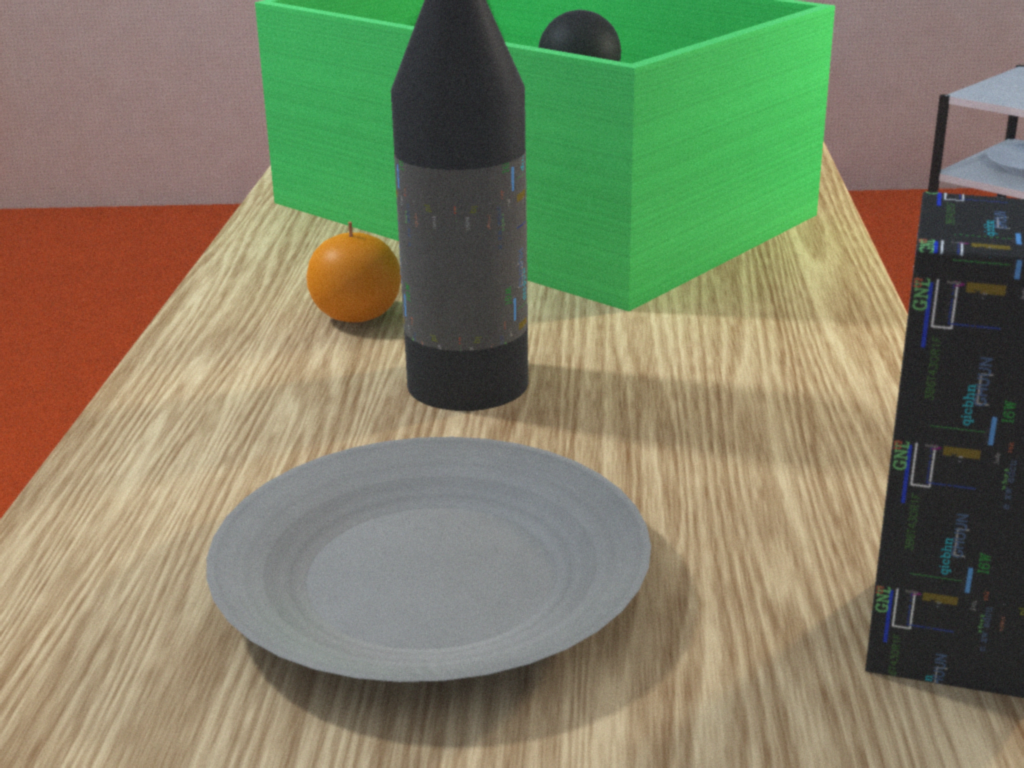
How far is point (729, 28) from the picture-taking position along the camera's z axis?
3.636 feet

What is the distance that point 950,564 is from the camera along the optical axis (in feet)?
1.823

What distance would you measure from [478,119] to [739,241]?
357 millimetres

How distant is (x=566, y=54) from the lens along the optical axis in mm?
914

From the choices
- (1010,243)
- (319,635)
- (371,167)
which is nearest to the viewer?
(1010,243)

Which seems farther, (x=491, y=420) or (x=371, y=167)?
(x=371, y=167)

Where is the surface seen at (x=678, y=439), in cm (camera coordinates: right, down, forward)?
(9.6, 3.2, 78.2)

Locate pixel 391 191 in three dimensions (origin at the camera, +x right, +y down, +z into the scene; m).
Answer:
(-0.095, -0.151, 1.071)

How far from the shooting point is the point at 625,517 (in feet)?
2.196

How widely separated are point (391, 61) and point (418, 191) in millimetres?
290

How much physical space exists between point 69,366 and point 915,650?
2.606m

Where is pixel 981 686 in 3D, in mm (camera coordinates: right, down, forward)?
(199, 128, 576)

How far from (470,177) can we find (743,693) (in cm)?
32.6

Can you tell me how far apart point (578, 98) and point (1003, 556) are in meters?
0.476

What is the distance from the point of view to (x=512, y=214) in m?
0.779

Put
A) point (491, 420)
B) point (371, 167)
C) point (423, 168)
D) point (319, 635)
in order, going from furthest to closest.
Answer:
point (371, 167) → point (491, 420) → point (423, 168) → point (319, 635)

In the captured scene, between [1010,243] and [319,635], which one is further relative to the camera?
[319,635]

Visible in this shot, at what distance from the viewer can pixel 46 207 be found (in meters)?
3.886

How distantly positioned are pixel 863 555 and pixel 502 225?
271 mm

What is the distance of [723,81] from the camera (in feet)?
3.149

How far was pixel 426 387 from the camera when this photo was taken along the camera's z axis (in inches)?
32.32

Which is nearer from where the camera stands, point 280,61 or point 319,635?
point 319,635

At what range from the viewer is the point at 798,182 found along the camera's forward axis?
1.085m
